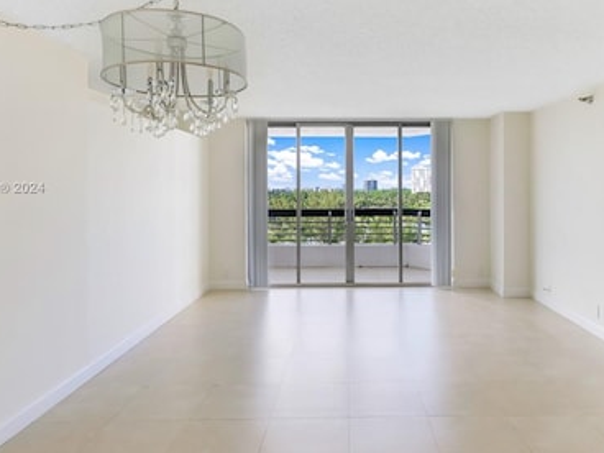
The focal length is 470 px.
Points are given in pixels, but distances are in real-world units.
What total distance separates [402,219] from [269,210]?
215 centimetres

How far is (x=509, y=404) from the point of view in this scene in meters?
3.08

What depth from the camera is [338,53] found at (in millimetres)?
3285

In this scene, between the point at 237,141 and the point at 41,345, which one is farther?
the point at 237,141

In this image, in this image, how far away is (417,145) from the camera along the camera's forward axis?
278 inches

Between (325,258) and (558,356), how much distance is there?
17.5 ft

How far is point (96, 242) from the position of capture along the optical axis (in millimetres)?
3917

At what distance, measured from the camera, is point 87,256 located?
380 cm

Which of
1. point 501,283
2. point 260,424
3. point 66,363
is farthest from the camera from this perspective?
point 501,283

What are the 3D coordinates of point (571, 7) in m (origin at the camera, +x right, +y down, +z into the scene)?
(1.47, -1.19, 2.30)

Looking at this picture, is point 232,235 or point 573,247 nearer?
point 573,247

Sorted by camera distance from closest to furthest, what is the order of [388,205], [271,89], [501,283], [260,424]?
[260,424], [271,89], [501,283], [388,205]

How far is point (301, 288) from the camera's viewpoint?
696cm

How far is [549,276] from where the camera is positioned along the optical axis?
216 inches

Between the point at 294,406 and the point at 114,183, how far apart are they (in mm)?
2383

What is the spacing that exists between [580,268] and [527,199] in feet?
4.78

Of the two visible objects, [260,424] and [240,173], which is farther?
[240,173]

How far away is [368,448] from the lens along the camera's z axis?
2.68m

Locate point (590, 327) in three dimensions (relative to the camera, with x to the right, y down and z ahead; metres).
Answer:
(2.91, 1.02, 4.51)

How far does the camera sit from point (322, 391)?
347 centimetres

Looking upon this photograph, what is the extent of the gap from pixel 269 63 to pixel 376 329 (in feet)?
9.39

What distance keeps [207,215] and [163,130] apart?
4.45 metres

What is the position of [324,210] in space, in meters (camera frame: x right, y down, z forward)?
(0.41, -0.28, 8.07)
